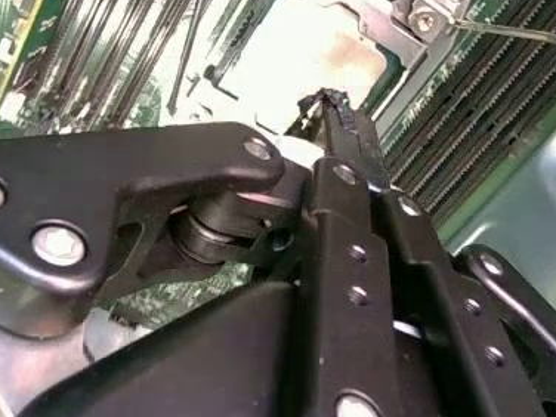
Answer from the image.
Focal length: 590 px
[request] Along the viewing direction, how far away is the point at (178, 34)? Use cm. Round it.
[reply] ~19 centimeters
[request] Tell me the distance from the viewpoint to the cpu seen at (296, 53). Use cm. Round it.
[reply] ~19 centimeters
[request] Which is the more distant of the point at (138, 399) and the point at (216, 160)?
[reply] The point at (216, 160)
